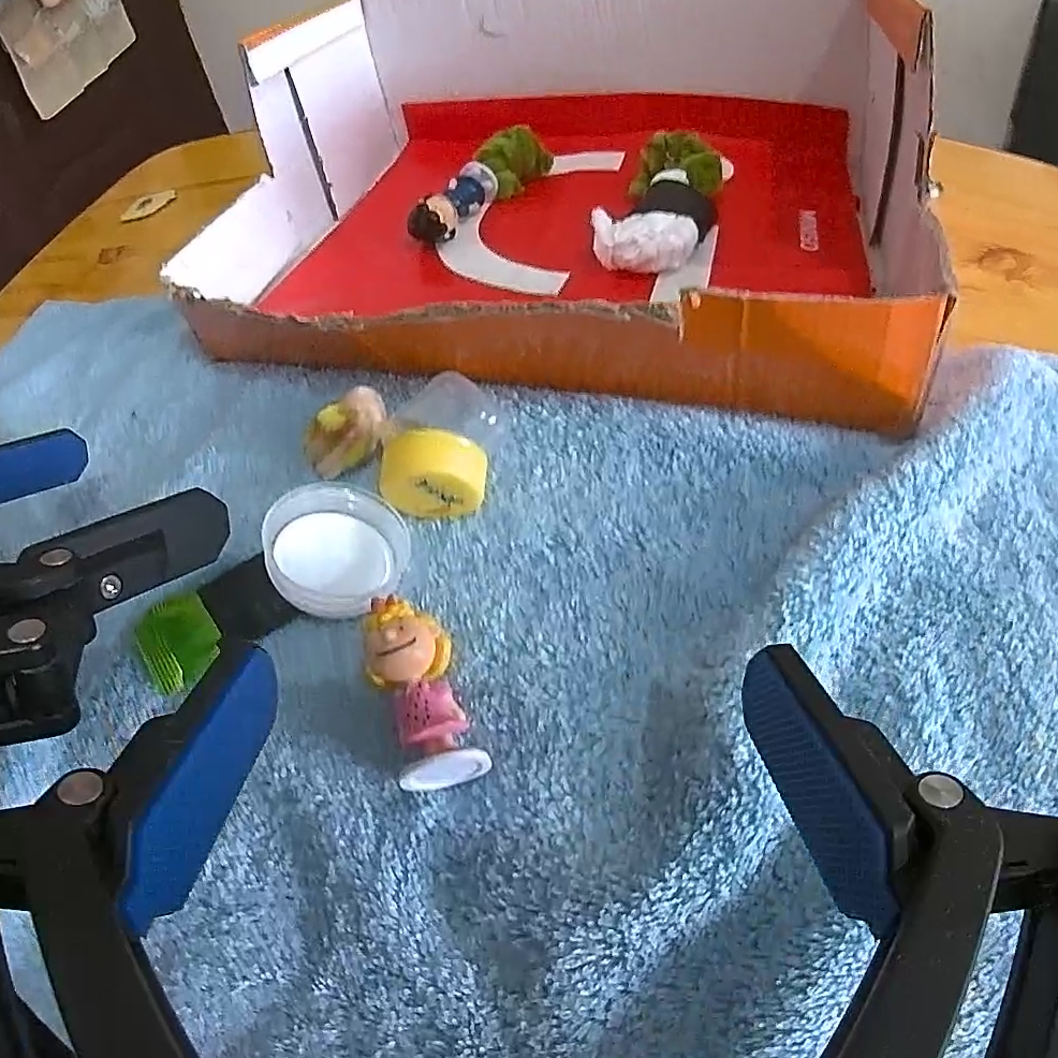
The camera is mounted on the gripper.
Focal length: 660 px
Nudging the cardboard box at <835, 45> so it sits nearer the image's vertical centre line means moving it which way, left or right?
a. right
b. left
b
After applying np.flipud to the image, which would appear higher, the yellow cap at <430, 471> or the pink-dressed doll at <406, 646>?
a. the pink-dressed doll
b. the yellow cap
a
